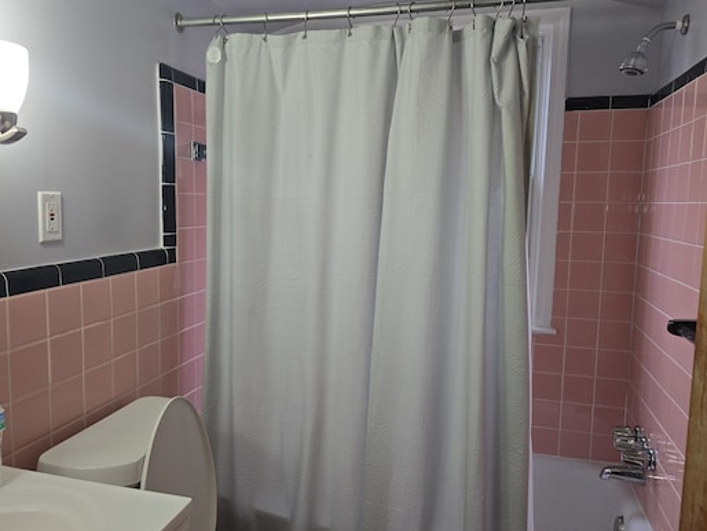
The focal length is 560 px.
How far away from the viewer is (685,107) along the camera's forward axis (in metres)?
1.93

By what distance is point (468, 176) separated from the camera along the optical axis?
1.64 metres

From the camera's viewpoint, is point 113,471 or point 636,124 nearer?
point 113,471

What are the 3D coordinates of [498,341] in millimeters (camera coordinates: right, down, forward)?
(425, 224, 1671)

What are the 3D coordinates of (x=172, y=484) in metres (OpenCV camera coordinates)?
(-0.45, 0.54, 1.35)

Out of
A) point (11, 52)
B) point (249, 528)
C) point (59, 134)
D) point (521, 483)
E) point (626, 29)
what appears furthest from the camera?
point (626, 29)

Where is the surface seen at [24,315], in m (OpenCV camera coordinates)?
(-0.76, 0.12, 1.25)

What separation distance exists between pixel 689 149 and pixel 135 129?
1762 mm

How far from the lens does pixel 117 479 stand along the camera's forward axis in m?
1.24

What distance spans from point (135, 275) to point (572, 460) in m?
2.04

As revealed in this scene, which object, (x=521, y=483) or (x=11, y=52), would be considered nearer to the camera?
(x=11, y=52)

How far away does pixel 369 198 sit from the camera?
1.70 meters

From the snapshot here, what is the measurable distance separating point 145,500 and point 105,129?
100 cm

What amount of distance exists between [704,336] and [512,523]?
1118 mm

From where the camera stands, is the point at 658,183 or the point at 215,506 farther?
the point at 658,183

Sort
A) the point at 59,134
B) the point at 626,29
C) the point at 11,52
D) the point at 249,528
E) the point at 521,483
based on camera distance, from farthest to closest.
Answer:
the point at 626,29, the point at 249,528, the point at 521,483, the point at 59,134, the point at 11,52

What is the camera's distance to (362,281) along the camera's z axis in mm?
1726

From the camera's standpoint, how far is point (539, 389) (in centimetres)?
258

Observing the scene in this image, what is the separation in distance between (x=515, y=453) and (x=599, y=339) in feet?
3.43

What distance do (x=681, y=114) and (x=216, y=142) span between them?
62.2 inches

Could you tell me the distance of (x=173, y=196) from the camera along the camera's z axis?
184 cm

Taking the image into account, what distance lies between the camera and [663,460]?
2012 millimetres

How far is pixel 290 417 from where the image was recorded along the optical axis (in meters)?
1.87
